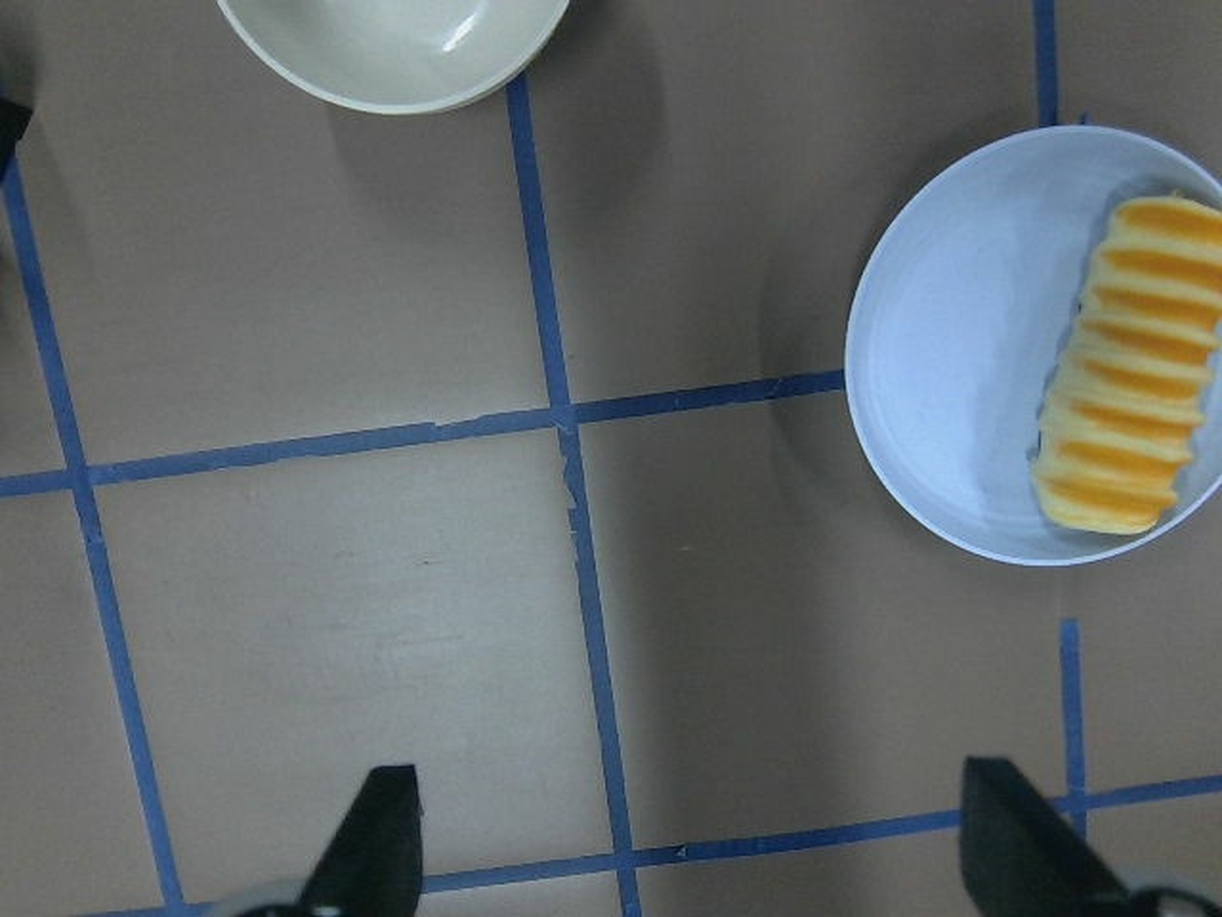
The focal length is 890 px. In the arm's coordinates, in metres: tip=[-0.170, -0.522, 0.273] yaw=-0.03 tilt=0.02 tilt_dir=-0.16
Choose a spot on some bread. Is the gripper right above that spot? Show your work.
Bread: pixel (1121, 415)
Where the gripper would land: (635, 512)
Gap right in the picture ≈ 0.215 m
Gap up in the picture ≈ 0.046 m
Picture right, in the arm's axes = (cos(yaw), sin(yaw)) = (cos(-0.03), sin(-0.03)) = (1.000, -0.030)
Picture up, in the arm's axes = (-sin(yaw), cos(yaw)) = (0.030, 1.000)
Move = gap right · picture right + gap up · picture up = 0.215 · (1.000, -0.030) + 0.046 · (0.030, 1.000) = (0.216, 0.040) m
New position = tip + move = (-0.170, -0.522) + (0.216, 0.040) = (0.046, -0.482) m
Length of the move = √(0.216² + 0.040²) = 0.220 m
Lined up (within 0.02 m)? 0.220 ≥ 0.02, so no
